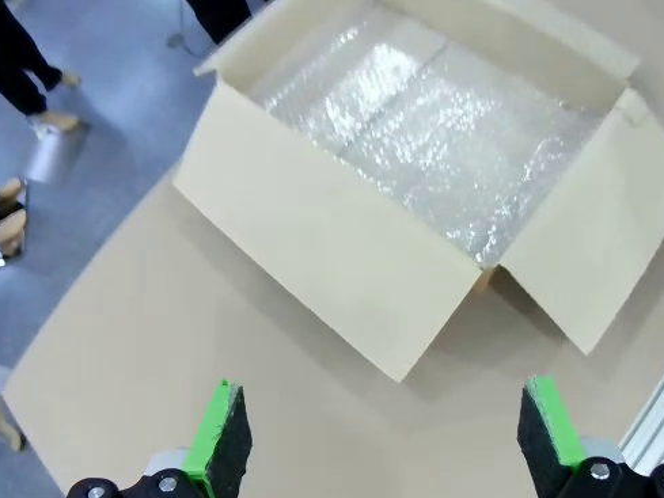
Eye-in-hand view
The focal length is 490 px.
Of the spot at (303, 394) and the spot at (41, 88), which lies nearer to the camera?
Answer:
the spot at (303, 394)
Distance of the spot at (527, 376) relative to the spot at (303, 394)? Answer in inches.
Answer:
8.8 inches
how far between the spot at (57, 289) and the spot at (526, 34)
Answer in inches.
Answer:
69.7 inches
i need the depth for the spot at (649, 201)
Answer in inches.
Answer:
16.2 inches
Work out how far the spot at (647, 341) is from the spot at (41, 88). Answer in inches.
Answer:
100.2 inches
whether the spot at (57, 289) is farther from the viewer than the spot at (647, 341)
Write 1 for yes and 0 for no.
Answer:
1
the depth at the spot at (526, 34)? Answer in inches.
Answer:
19.0 inches
